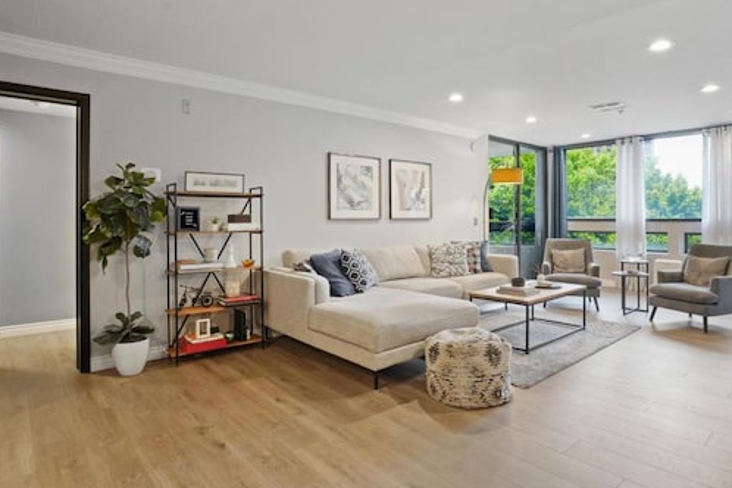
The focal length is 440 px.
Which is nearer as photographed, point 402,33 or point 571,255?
point 402,33

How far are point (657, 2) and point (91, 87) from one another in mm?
4140

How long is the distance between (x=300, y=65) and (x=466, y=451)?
3227mm

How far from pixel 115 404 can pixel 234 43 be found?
2.66 meters

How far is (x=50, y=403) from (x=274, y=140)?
110 inches

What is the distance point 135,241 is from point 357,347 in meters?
2.12

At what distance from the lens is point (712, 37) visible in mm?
2986

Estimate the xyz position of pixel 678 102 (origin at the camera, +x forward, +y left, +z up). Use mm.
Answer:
(4728, -3592, 1630)

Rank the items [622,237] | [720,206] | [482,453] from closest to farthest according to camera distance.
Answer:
[482,453] < [720,206] < [622,237]

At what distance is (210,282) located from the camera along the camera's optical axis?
4227mm

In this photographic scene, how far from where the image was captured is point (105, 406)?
301 cm

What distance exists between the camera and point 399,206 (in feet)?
18.6

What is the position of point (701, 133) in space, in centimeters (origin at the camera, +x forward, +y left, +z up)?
(608, -497, 164)

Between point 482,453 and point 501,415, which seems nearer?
point 482,453

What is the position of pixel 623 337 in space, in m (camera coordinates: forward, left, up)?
(4.27, -2.58, -0.93)

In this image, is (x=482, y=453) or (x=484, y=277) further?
(x=484, y=277)

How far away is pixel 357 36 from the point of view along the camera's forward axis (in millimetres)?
3169

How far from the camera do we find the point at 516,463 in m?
2.15

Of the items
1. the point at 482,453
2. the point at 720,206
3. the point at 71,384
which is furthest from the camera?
the point at 720,206

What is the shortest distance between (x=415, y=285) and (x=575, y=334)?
5.58 ft

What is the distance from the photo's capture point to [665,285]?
4757mm

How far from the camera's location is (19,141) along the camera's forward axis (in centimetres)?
494

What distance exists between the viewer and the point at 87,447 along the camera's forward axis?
2.48 metres
